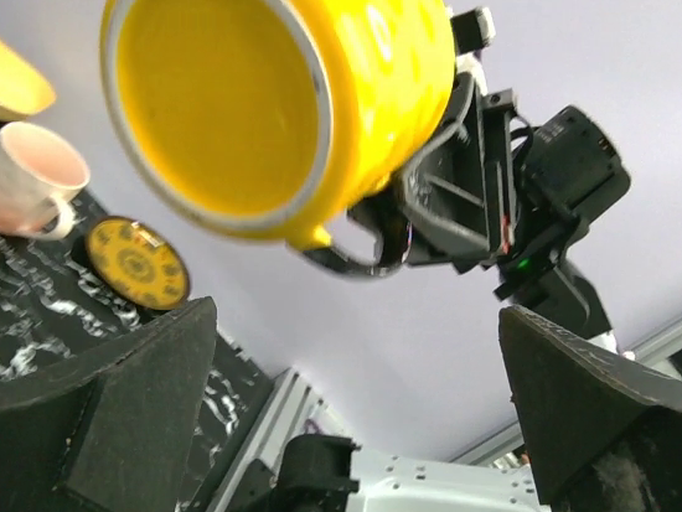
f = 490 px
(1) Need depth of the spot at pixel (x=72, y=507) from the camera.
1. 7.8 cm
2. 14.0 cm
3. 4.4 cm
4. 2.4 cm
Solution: 1
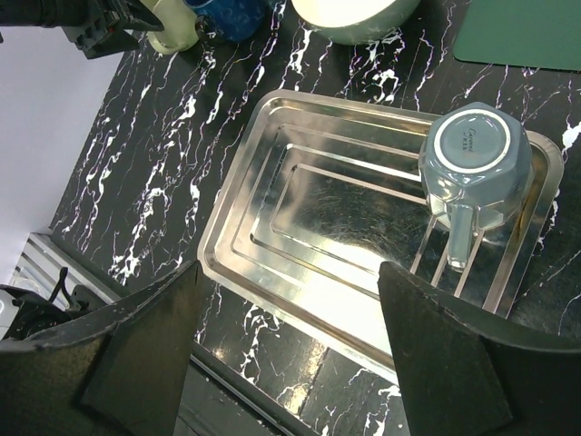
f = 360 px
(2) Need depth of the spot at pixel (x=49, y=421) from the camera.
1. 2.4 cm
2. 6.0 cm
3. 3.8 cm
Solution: 2
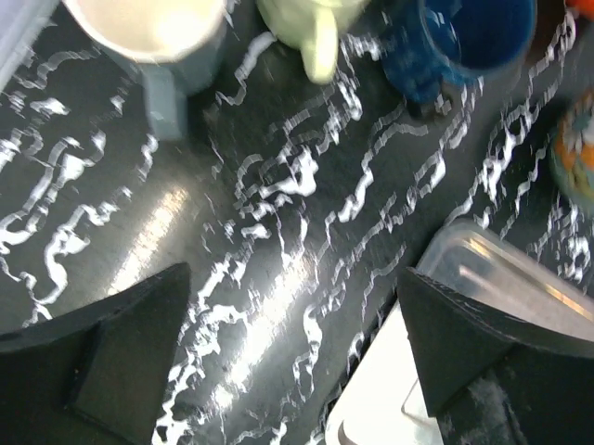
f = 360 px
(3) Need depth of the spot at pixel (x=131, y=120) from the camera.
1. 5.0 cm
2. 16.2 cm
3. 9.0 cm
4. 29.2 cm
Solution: 4
